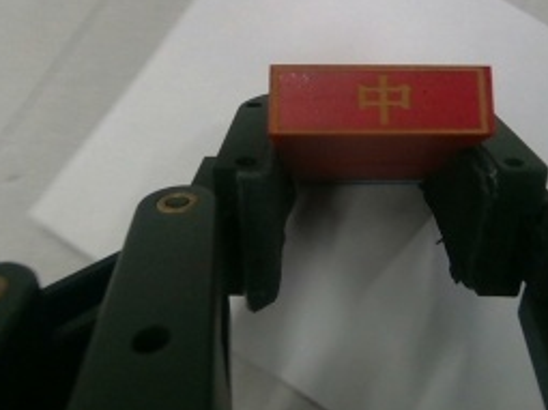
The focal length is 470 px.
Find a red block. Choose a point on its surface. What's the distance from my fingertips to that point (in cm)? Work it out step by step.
Where the fingertips would meet: pixel (347, 156), depth: about 10.8 cm
Red block: pixel (368, 121), depth: about 7.4 cm
Forward = object depth - fingertip depth = 7.4 - 10.8 = -3.4 cm
Right of the fingertips: about 0.2 cm
Down from the fingertips: about -0.4 cm
Total distance = sqrt(forward^2 + right^2 + down^2) = sqrt((-3.4)^2 + 0.2^2 + (-0.4)^2) = 3.4 cm
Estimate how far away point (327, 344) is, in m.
0.10
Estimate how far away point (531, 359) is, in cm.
7.7
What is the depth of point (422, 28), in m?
0.12
